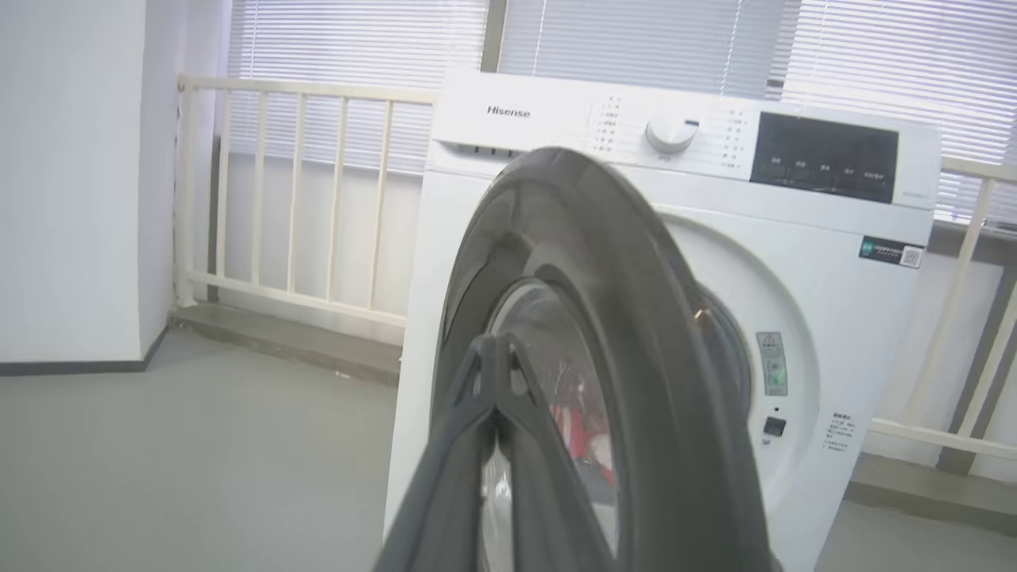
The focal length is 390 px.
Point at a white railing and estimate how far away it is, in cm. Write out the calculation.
Pixel: (393, 96)
Endpoints: (293, 303), (308, 82)
Size in the image = √((308 - 293)² + (303 - 82)²) = 222 px
Physical size ≈ 68.7 cm
Distance from the camera = focal length · physical size / size in the image = 390 · 68.7 / 222 = 120.7 cm
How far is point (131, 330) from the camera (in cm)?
98.6
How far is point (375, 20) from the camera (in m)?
1.108
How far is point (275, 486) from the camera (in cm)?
74.4
